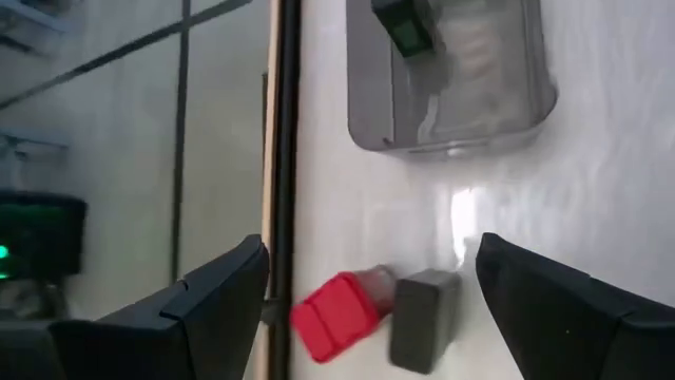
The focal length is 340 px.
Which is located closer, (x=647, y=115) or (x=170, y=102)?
(x=647, y=115)

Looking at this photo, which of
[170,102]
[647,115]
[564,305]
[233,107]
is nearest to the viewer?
[564,305]

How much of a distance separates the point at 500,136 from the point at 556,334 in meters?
0.257

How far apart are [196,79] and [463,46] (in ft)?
6.344

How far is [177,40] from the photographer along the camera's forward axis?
81.14 inches

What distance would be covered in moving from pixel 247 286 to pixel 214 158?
184.0 cm

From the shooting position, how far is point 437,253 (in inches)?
12.36

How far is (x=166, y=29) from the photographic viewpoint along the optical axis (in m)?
2.130

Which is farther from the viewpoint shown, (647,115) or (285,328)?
(285,328)

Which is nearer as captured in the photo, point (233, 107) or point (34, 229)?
point (233, 107)

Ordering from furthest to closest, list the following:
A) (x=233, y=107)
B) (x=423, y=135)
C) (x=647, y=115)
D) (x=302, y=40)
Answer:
(x=233, y=107)
(x=302, y=40)
(x=423, y=135)
(x=647, y=115)

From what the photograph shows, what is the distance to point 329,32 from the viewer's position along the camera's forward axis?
39.9 cm

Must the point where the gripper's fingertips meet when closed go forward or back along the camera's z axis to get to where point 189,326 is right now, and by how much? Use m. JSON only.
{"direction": "back", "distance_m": 0.049}

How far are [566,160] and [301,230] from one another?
265mm

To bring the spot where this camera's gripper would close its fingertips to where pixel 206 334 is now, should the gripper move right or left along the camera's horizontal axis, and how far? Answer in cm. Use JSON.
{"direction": "left", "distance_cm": 3.6}

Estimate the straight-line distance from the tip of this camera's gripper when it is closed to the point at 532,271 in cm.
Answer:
4.6

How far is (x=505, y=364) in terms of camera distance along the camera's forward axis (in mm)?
279

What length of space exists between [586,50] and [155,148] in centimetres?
224.0

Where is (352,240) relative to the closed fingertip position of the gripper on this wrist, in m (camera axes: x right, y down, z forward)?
(0.003, 0.028, 0.248)

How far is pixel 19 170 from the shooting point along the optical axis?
2.619 metres

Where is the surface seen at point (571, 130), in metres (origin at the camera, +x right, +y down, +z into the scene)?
(0.185, -0.052, 0.271)

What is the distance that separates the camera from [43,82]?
2.909 metres

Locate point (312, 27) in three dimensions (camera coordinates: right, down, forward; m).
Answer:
(-0.033, -0.203, 0.414)

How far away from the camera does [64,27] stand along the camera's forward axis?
9.278ft

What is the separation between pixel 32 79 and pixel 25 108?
0.859 feet

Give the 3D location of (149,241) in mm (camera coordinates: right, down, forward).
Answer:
(-1127, 274, 2003)

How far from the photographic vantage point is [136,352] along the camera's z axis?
0.155ft
